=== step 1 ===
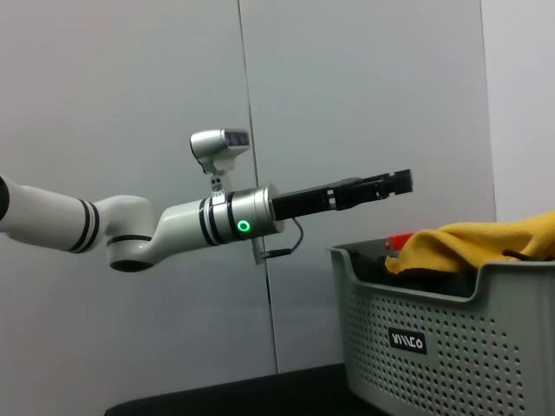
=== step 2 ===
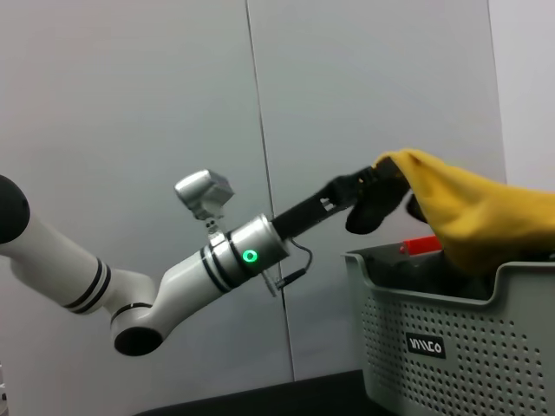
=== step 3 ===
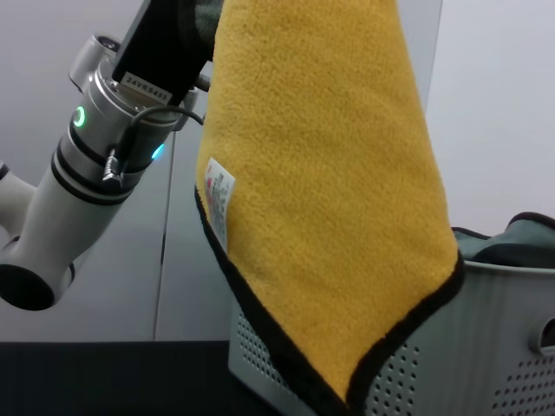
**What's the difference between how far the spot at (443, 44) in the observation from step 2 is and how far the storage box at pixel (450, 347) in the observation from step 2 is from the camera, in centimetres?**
about 33.9cm

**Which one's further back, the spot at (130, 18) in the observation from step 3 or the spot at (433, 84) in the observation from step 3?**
the spot at (433, 84) in the observation from step 3

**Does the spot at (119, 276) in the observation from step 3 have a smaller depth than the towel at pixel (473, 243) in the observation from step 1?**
no

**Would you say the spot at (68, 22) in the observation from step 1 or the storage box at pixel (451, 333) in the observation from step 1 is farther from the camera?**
the spot at (68, 22) in the observation from step 1

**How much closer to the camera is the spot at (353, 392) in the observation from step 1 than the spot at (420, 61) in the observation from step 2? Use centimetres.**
18.1cm

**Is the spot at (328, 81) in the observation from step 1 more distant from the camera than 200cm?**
no

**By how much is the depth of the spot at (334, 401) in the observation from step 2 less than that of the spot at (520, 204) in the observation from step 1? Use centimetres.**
12.2cm

